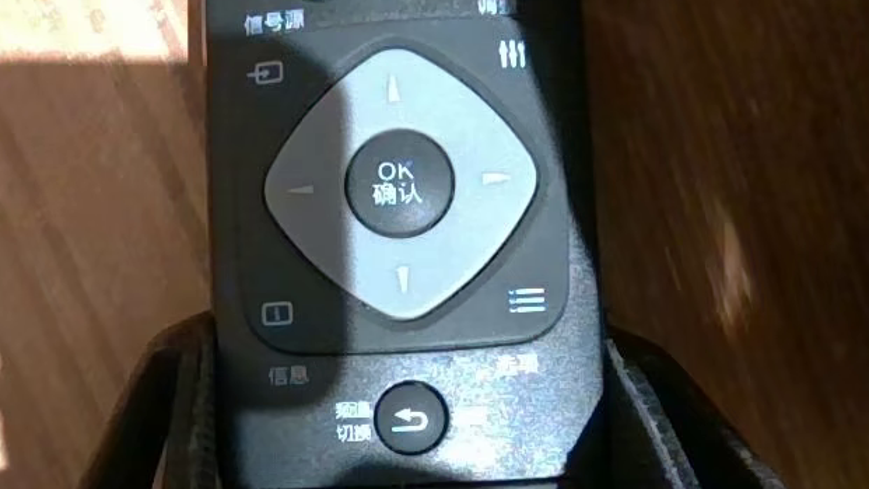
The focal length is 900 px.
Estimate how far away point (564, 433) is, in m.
0.086
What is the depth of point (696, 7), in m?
0.128
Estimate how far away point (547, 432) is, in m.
0.086
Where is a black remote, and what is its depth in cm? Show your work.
Pixel: (410, 328)
Opposite edges: (219, 374), (601, 359)
Span in pixels = √((601 − 219)² + (374 − 359)²) = 382 px
Physical span ≈ 3.7 cm
Distance = focal length × physical span / span in pixels = 900 × 3.7 / 382 = 8.7 cm
